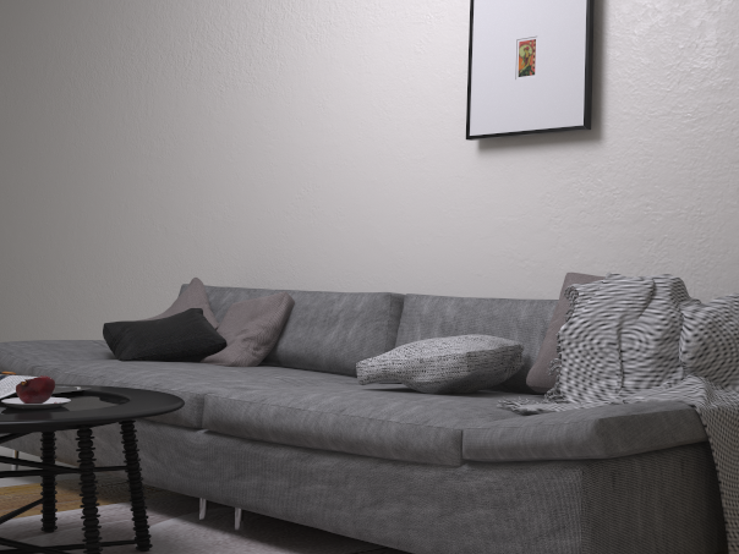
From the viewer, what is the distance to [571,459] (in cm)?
244

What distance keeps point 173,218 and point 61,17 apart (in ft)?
5.94

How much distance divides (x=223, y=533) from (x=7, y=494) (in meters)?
1.04

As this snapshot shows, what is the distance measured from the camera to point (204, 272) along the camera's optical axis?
5511 millimetres

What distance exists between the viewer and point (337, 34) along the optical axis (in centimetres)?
483

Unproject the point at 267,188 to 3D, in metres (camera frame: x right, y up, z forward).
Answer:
(-0.48, 0.42, 5.17)

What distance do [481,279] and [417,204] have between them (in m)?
0.47

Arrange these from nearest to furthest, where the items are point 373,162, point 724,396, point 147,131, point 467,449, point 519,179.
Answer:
point 467,449
point 724,396
point 519,179
point 373,162
point 147,131

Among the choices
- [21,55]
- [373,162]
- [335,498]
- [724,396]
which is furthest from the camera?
[21,55]

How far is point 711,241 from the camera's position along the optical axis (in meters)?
3.43

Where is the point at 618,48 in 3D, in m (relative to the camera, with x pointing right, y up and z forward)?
(0.87, 0.80, 3.71)

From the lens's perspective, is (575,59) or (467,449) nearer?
(467,449)

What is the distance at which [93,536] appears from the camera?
9.17 ft

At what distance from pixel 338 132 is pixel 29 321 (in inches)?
115

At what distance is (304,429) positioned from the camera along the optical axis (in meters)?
3.07

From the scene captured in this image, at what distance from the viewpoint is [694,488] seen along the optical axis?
8.88 ft

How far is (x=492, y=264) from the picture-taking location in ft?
13.5

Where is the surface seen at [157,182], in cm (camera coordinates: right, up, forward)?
(-111, 50, 587)

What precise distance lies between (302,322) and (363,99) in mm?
1031

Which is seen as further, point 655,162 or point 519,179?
point 519,179

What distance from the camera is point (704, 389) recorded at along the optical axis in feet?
9.03

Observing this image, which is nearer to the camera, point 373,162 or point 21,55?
point 373,162

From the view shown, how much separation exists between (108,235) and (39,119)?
3.75 ft
